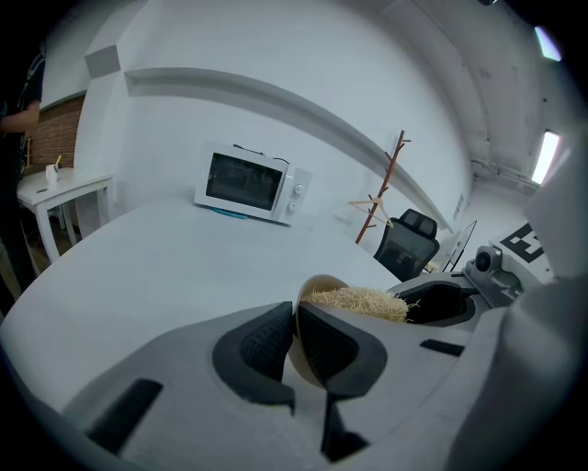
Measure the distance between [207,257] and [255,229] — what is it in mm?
229

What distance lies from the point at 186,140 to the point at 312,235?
101.3 cm

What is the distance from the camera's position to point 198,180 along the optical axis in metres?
0.44

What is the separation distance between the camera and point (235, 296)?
21.3 centimetres

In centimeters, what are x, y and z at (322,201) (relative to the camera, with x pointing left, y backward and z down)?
(-23.9, -112.5, -27.9)

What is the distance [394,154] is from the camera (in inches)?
35.27

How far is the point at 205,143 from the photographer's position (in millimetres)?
388

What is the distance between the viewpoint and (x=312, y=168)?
99.3cm

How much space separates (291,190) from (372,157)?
1035mm

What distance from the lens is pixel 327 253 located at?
0.51 m

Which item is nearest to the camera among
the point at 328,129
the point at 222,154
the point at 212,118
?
the point at 222,154

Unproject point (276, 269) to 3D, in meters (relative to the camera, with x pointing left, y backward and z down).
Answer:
(0.041, -0.322, 0.082)

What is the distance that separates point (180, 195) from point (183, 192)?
56mm

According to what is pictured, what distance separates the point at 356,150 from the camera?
1.00 metres

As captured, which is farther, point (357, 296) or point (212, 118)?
point (212, 118)

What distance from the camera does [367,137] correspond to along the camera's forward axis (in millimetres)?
843

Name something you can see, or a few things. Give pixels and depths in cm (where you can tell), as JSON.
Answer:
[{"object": "thin bowl wall", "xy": [301, 356]}, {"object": "scrubber", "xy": [360, 301], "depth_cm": 9.1}]

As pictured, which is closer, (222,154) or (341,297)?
(341,297)
